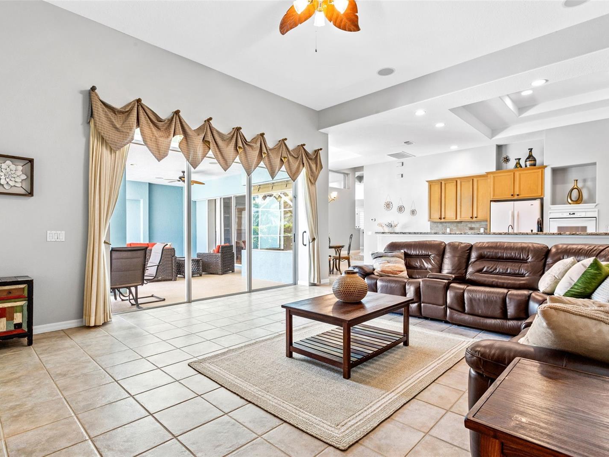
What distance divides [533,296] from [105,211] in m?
4.64

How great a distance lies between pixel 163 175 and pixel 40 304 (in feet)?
8.42

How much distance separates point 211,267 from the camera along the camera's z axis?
7576 millimetres

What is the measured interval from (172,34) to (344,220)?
9485 mm

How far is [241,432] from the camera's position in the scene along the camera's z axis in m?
1.87

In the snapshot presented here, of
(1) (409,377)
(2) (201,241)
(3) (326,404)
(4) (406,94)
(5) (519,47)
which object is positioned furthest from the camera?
(2) (201,241)

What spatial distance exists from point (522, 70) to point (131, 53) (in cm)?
489

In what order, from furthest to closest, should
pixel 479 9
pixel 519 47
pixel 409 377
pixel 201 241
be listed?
pixel 201 241 > pixel 519 47 > pixel 479 9 > pixel 409 377

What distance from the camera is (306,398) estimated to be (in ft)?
7.31

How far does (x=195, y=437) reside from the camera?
5.97ft

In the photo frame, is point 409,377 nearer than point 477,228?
Yes

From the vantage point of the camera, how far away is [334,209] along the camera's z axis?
12.4 meters

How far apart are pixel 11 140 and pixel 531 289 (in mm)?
5630

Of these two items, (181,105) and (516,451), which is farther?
(181,105)

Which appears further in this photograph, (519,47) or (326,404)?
(519,47)

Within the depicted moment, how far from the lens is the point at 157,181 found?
5.60 m

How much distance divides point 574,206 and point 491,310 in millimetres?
4753

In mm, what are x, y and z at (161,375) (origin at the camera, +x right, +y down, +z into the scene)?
(-1076, 1103, 2580)

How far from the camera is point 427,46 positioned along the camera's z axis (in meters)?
4.43

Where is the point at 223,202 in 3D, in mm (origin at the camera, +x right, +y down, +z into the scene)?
(-1558, -500, 6648)

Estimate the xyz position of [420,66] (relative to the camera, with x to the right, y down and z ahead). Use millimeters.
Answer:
(1655, -2315, 4956)

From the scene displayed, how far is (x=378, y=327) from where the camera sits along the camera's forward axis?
3796 millimetres

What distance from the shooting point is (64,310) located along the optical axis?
3729 mm
